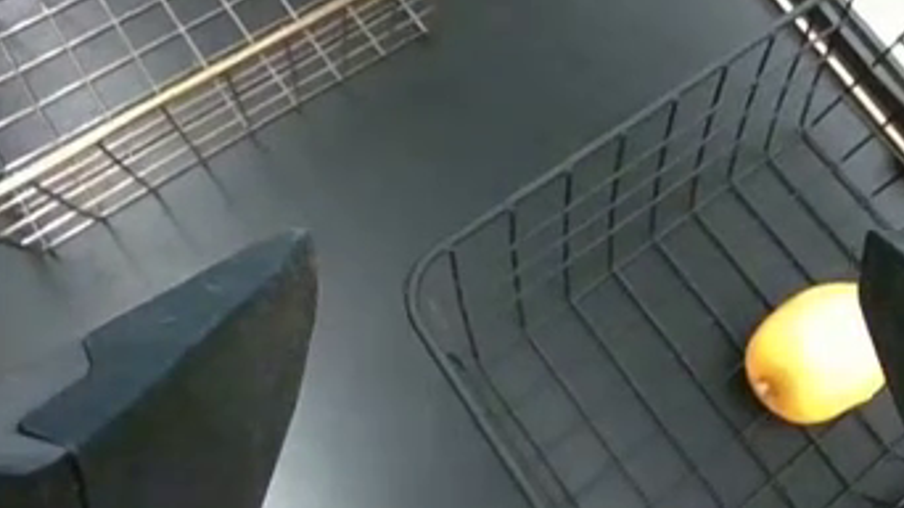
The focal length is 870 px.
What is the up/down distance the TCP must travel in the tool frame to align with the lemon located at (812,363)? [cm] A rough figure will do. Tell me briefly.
18 centimeters down.
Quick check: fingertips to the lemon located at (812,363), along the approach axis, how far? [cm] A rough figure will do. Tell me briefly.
About 24 centimeters.
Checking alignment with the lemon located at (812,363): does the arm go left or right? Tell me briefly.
right
